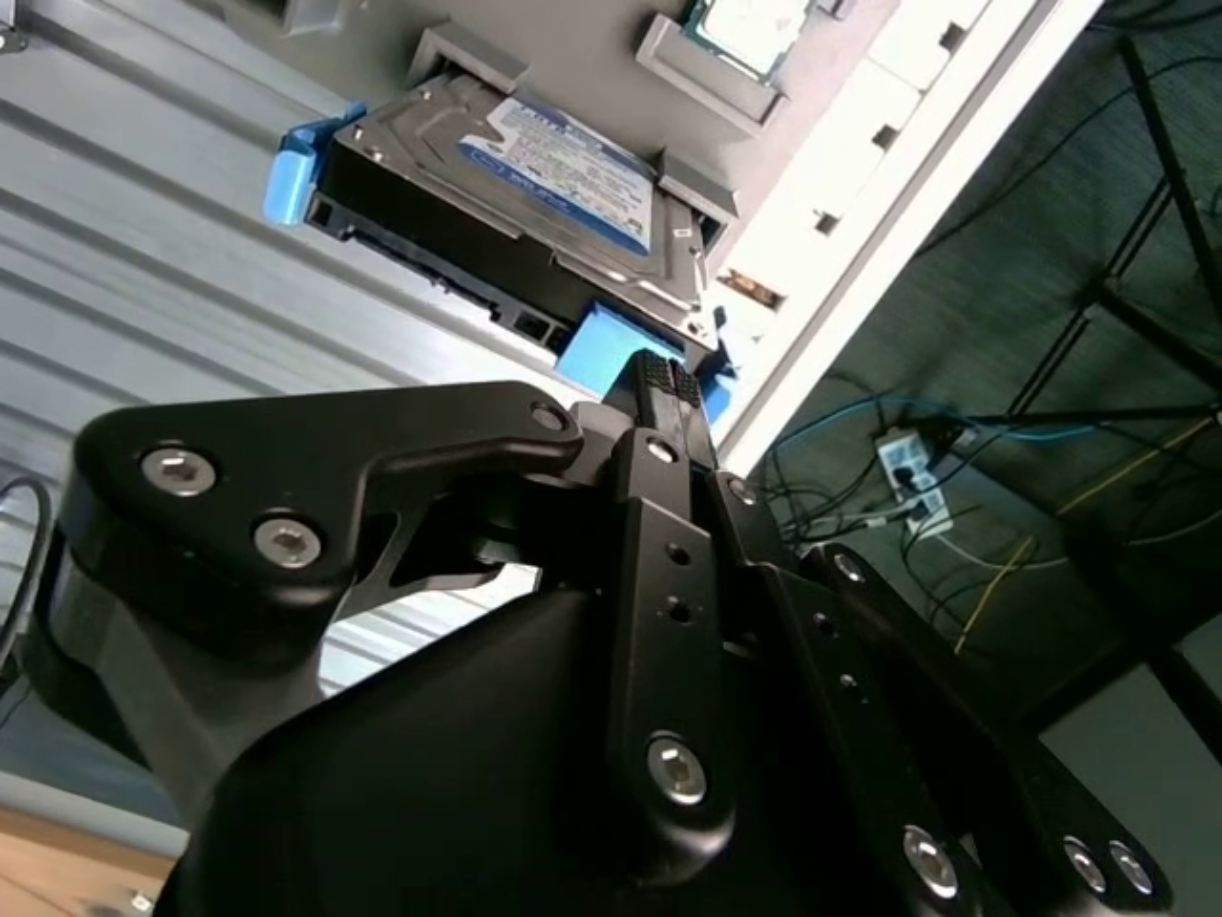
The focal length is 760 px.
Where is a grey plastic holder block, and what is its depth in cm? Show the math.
Position in the image: (749, 104)
Endpoints: (646, 36), (772, 119)
Apparent span = sqrt((772 - 646)**2 + (119 - 36)**2) = 151 px
Physical span ~ 5.5 cm
Distance from the camera = focal length * physical span / apparent span = 760 * 5.5 / 151 = 27.7 cm
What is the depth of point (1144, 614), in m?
1.226
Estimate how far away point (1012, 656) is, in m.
1.555
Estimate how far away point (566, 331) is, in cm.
18.6
